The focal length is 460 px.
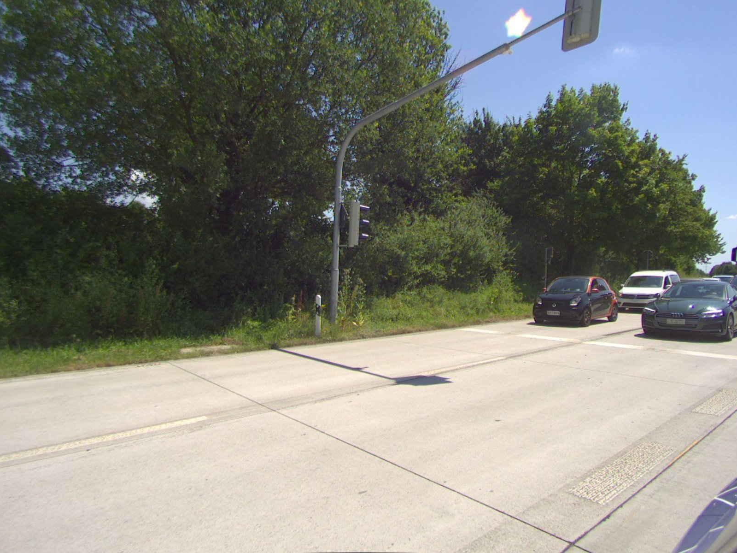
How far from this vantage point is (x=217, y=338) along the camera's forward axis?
10363mm

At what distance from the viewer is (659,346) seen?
32.0ft

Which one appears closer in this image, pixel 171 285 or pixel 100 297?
pixel 100 297

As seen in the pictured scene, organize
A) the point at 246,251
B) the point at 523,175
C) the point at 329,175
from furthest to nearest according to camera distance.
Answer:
the point at 523,175 > the point at 329,175 > the point at 246,251

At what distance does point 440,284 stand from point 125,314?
12.5 m

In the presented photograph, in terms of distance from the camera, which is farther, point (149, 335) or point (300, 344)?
point (149, 335)

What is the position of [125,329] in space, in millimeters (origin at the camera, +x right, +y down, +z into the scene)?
(-5709, 1187, 10674)

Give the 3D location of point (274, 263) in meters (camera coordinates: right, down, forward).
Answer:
(-2.92, -0.39, 14.14)

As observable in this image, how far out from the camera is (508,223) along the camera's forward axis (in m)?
24.5

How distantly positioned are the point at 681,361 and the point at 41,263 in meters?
13.5

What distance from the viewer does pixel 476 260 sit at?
67.1 ft

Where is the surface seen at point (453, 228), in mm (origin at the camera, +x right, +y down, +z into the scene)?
(3783, -2057, 20370)

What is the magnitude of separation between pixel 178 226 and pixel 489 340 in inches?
373

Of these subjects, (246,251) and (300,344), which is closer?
(300,344)

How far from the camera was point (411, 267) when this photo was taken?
701 inches

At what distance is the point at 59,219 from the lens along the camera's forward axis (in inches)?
487

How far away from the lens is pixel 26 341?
9.36 m

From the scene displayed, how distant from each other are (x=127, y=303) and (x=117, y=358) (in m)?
4.35

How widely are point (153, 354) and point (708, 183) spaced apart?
48.3 meters

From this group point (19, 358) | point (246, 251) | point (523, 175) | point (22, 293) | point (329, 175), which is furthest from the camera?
point (523, 175)

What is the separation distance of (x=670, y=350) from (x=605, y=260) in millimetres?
22116

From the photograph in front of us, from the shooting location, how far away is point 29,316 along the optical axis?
958 centimetres

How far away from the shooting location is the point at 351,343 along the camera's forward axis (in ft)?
34.0
